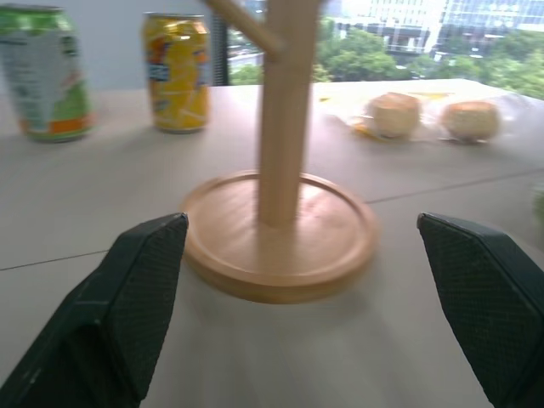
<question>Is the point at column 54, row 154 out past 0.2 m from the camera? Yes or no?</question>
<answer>Yes</answer>
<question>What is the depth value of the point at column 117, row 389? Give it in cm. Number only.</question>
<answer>6.4</answer>
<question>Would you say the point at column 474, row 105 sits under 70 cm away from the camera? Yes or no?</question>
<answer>Yes</answer>
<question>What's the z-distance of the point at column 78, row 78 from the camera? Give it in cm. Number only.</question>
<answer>30.4</answer>
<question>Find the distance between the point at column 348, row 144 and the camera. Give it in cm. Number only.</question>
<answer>36.2</answer>
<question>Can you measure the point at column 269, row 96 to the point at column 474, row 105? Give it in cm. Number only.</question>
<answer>33.8</answer>
